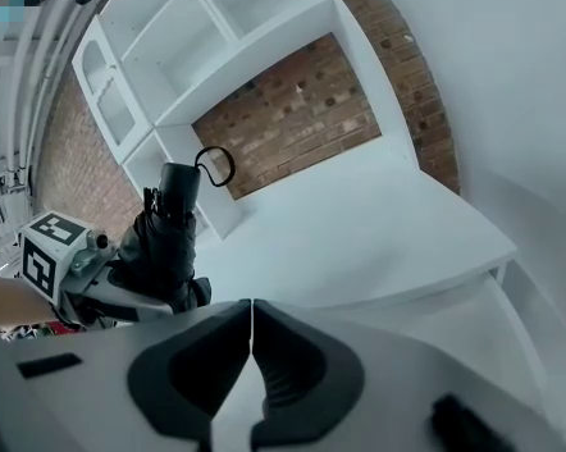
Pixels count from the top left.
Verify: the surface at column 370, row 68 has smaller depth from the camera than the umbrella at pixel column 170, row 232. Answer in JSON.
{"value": false}
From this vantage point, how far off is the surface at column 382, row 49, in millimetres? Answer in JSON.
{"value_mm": 558}
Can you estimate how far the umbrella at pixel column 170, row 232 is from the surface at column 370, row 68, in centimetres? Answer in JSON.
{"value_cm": 61.7}
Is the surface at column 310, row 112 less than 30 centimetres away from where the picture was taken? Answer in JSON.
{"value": false}
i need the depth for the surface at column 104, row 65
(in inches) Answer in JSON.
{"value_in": 16.9}
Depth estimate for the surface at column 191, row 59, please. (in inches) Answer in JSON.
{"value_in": 23.8}
